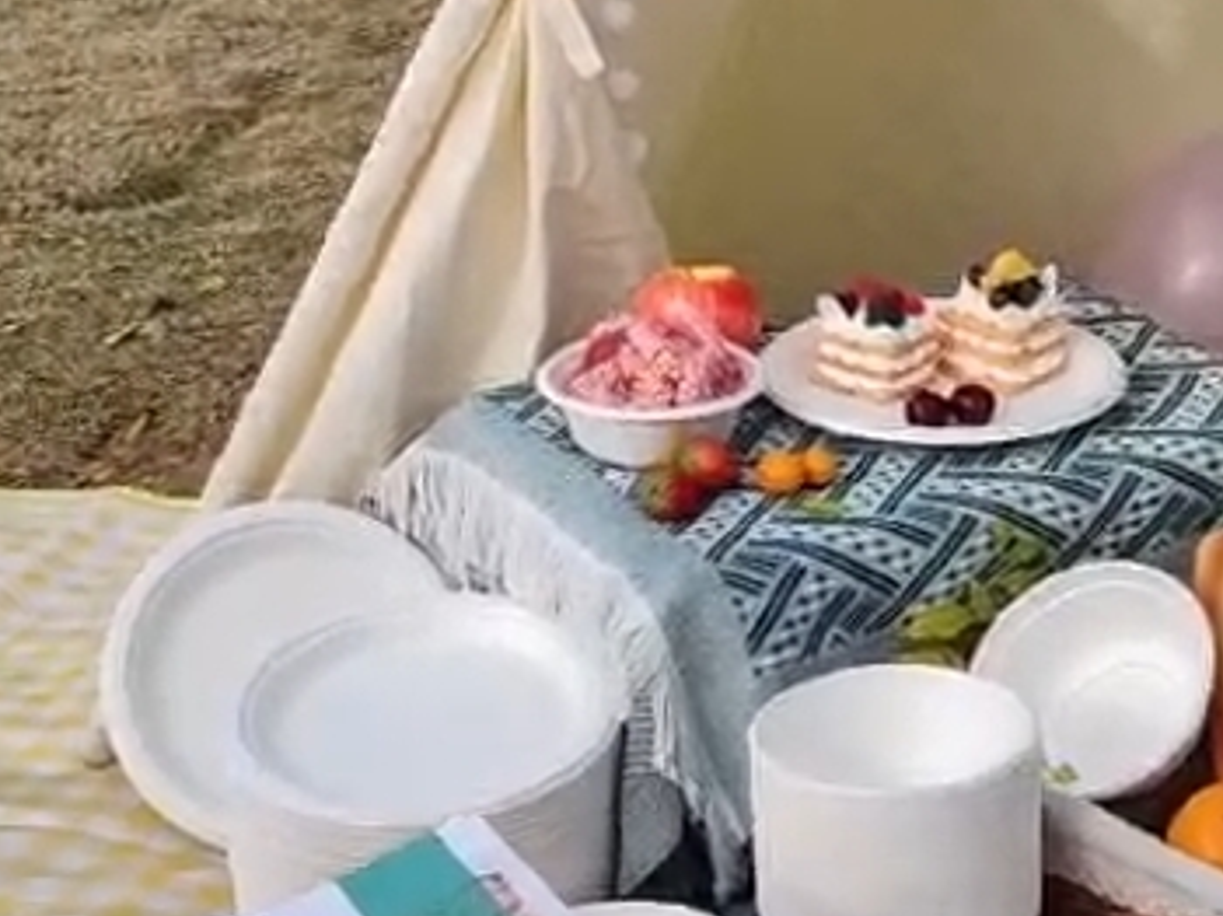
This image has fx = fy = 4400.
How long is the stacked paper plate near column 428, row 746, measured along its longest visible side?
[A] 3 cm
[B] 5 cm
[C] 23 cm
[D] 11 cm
C
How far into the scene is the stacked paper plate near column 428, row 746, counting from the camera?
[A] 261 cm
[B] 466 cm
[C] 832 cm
A
